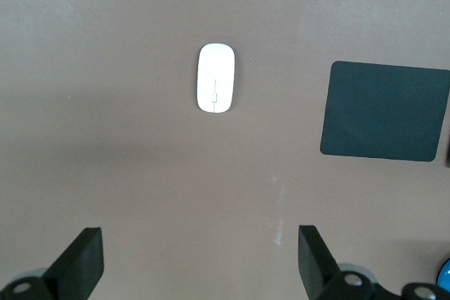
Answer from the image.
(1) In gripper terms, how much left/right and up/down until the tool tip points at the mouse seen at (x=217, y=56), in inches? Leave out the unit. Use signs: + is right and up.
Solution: [0.0, 4.3]
